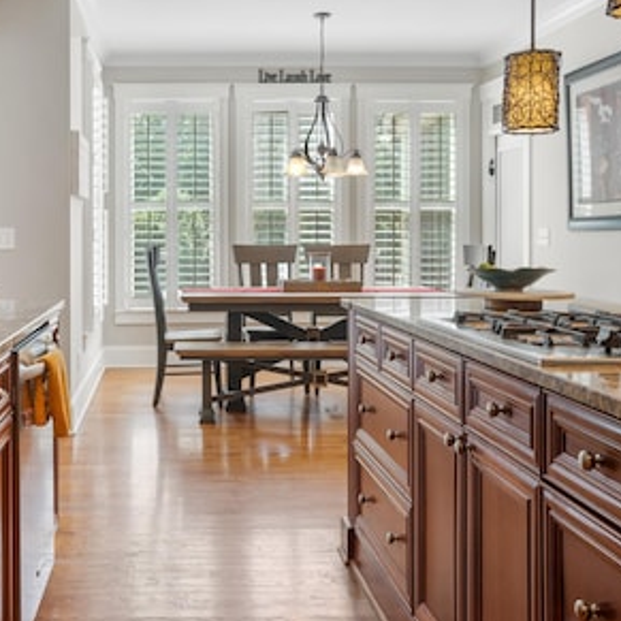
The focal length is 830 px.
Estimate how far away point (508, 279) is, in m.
2.561
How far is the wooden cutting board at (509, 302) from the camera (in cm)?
247.1
